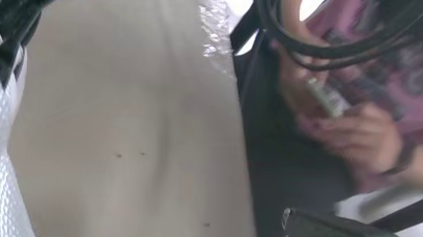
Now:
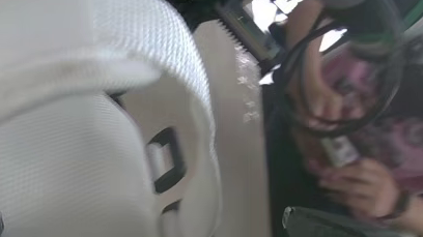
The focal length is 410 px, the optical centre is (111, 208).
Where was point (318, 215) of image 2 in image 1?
on the gripper
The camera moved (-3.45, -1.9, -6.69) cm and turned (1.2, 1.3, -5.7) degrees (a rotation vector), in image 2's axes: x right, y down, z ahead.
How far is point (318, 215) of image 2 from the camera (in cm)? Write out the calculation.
Same point in image 1: it moves with the camera, so can't triangulate
Depth ≈ 8.9 cm
